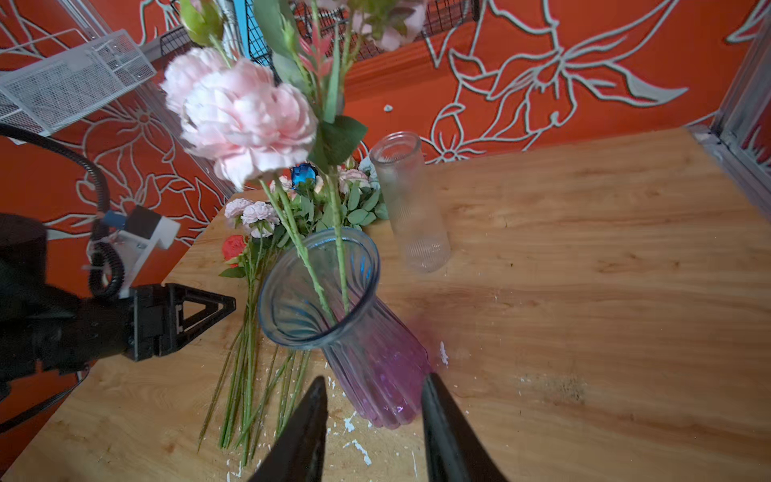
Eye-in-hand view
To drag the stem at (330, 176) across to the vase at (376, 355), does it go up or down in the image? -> Down
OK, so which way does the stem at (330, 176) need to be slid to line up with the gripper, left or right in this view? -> Right
